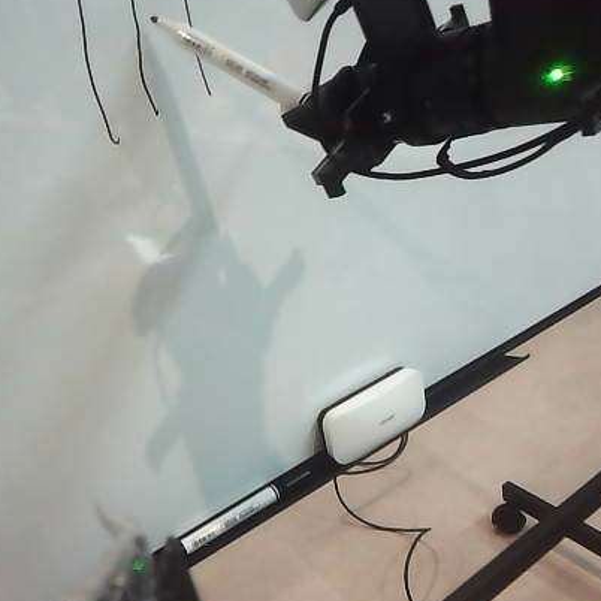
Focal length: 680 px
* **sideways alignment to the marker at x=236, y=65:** 2 centimetres to the right.
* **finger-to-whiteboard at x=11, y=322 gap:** 44 centimetres.
